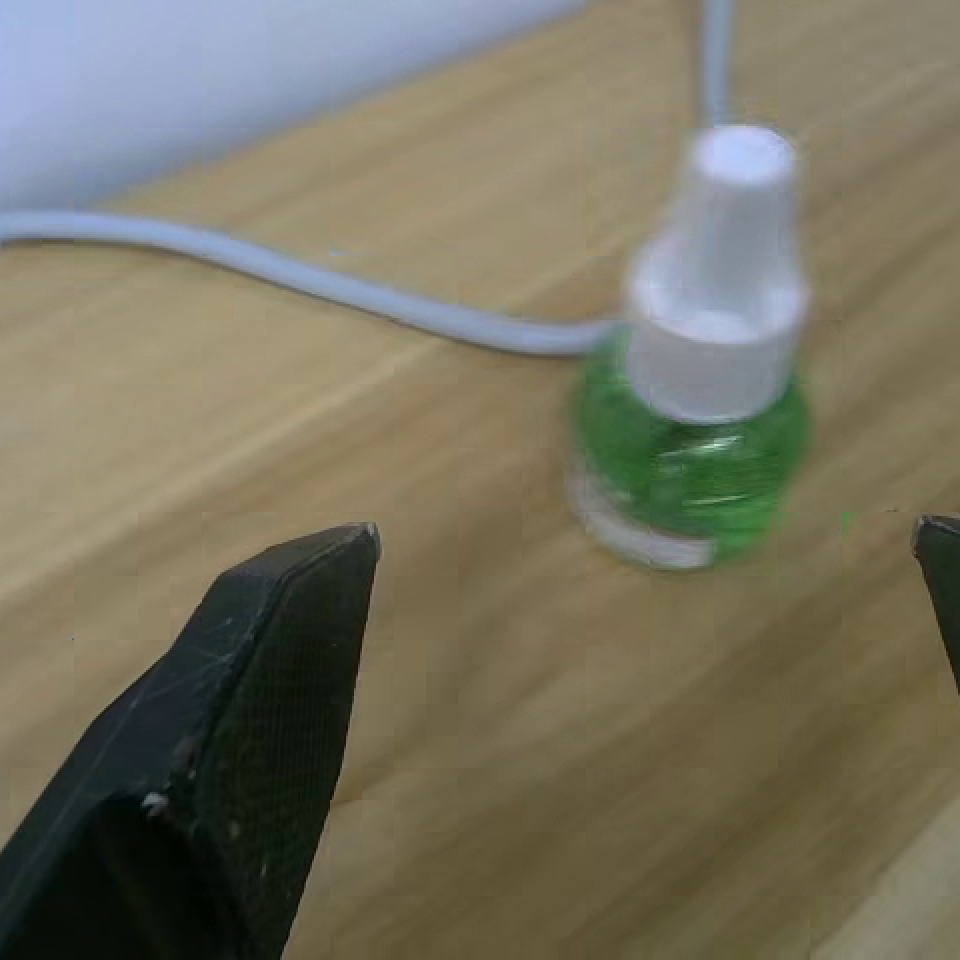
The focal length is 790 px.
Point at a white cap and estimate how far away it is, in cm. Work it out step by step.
Position in the image: (717, 291)
Edge pixels: (714, 421), (722, 127)
Size in the image = √((722 − 714)² + (421 − 127)²) = 294 px
Actual size ≈ 4.3 cm
Distance from the camera = focal length × actual size ÷ size in the image = 790 × 4.3 ÷ 294 = 11.6 cm
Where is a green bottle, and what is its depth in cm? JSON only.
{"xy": [691, 415], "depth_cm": 12.5}
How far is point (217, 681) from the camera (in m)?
0.062
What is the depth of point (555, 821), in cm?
14.0
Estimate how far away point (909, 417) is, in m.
0.192
